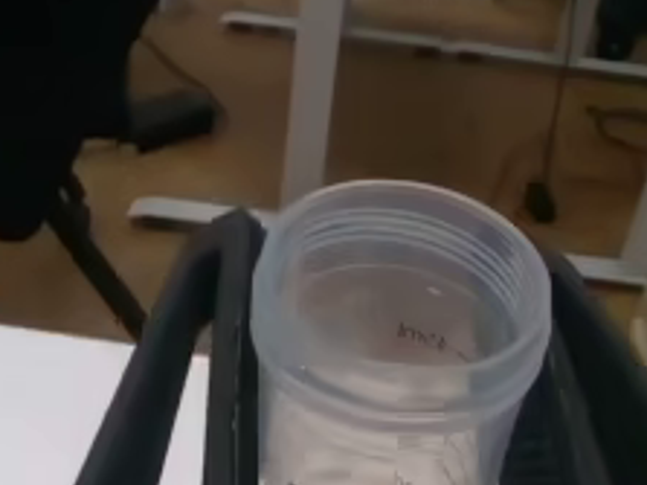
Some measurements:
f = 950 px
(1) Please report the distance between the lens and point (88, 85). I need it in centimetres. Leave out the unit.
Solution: 88.2
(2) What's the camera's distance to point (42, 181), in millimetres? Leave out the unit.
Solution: 912
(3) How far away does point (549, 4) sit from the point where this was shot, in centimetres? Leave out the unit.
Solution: 279.7
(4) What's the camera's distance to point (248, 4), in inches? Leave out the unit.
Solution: 101.5
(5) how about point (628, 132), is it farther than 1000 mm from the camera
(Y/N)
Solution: Y
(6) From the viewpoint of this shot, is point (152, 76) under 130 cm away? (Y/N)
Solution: N
